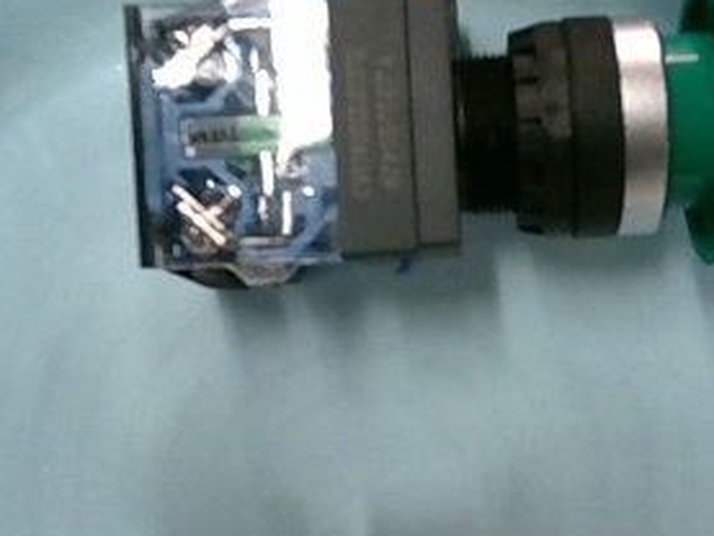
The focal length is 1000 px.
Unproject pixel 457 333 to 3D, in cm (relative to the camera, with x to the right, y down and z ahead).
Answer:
(1.6, 1.0, 15.2)

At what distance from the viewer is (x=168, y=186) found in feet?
0.419

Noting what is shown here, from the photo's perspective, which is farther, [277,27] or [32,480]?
[32,480]

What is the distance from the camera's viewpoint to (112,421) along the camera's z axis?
6.16 inches

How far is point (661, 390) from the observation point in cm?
15.0

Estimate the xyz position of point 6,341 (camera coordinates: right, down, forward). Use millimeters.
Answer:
(-52, 11, 157)

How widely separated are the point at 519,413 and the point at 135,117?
7.0cm

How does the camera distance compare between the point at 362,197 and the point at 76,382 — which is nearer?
the point at 362,197

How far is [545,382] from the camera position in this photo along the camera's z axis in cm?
15.1

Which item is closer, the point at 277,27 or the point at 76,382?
the point at 277,27

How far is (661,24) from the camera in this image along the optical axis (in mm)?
141

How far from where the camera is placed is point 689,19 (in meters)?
0.137

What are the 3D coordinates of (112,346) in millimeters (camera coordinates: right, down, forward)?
(-36, 12, 156)

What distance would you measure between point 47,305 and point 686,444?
3.93 inches

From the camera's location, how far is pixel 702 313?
0.486 ft

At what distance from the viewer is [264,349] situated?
155 millimetres

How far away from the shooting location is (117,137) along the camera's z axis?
0.505 ft

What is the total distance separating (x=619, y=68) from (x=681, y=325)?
0.145ft

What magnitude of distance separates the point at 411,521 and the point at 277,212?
5.6 centimetres

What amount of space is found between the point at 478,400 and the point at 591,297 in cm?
2.4

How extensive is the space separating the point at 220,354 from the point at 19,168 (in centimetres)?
4.0
